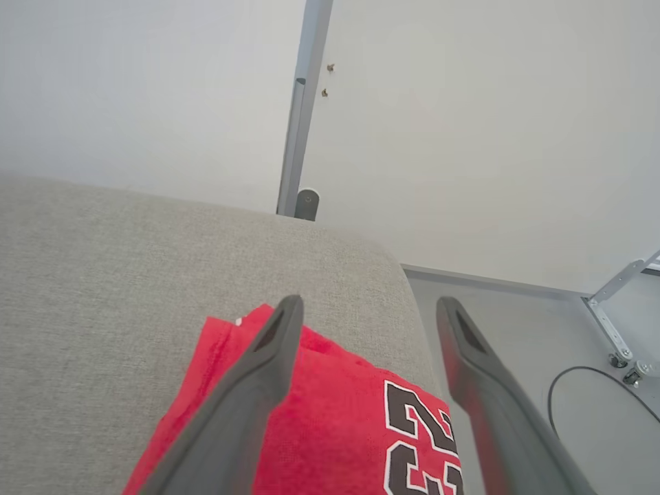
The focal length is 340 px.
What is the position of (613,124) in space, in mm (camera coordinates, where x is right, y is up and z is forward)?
(566, 248, 617)

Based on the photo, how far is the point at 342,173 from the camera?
2.288 feet

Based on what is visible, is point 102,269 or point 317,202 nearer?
point 102,269

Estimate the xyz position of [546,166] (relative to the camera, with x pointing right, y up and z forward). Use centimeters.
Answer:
(49.0, 18.4, 72.5)

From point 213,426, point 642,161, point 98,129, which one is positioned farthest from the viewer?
point 642,161

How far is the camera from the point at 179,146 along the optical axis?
0.55m

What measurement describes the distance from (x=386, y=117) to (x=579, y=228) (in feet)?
1.87

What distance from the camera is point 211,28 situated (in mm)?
450

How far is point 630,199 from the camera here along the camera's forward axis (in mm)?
729

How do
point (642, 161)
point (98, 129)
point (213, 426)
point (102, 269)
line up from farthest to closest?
point (642, 161) → point (98, 129) → point (102, 269) → point (213, 426)

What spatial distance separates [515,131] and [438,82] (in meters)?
0.21

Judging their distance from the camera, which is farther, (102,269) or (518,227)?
(518,227)

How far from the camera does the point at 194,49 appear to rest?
0.47 metres

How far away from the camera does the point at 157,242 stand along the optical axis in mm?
371

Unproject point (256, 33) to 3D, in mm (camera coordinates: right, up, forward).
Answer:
(-96, 284, 458)

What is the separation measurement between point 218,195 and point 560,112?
686 mm

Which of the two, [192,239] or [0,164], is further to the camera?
[0,164]

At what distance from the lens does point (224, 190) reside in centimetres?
60.5

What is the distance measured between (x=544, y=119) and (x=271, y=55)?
21.64 inches

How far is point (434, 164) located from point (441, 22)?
0.856 feet

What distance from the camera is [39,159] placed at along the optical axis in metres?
0.54

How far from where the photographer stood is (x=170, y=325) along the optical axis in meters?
0.30

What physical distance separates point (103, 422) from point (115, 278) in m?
0.13
